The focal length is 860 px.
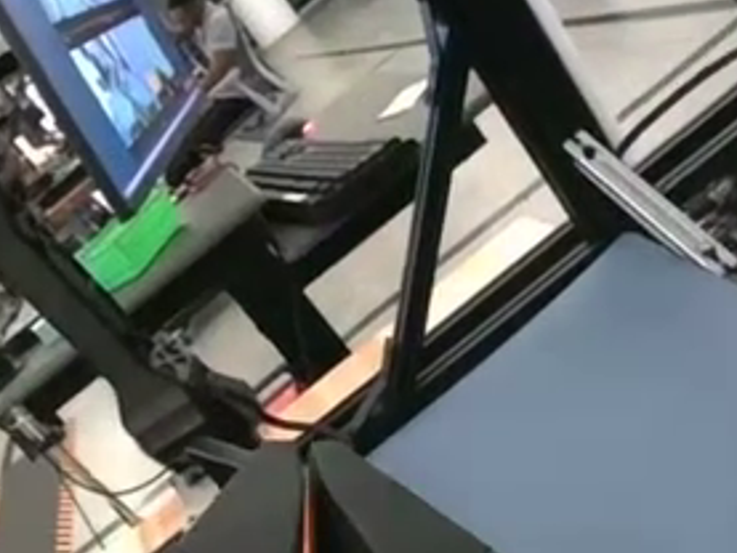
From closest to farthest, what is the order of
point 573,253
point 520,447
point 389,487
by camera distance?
point 389,487
point 520,447
point 573,253

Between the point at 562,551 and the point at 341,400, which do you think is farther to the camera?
the point at 341,400

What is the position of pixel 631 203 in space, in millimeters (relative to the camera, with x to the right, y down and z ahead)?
(194, -54, 696)

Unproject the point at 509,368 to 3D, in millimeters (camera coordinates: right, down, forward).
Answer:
(106, 72, 693)

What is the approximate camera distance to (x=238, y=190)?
1.12 meters

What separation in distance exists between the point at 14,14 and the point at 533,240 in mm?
559

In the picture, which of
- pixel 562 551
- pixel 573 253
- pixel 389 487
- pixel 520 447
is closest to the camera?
pixel 389 487

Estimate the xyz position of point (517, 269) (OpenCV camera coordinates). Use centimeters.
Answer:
(12.6, -0.5, 78.9)

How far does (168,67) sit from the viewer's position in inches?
51.21

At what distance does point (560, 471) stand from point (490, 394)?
0.391ft

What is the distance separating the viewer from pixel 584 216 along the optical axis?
0.74 meters

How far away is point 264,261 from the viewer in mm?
1079

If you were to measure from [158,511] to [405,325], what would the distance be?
12.90 inches

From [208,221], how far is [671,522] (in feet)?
2.41

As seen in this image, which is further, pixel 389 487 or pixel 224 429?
pixel 224 429

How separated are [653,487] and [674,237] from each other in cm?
22.5

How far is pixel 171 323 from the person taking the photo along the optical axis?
1.05 m

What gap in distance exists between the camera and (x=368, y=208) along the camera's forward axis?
3.532ft

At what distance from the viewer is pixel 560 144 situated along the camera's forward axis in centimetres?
72.8

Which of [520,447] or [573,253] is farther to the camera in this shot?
[573,253]

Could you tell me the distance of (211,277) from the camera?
1.06m

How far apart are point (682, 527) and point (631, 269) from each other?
0.27m

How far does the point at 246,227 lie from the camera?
106.3 cm
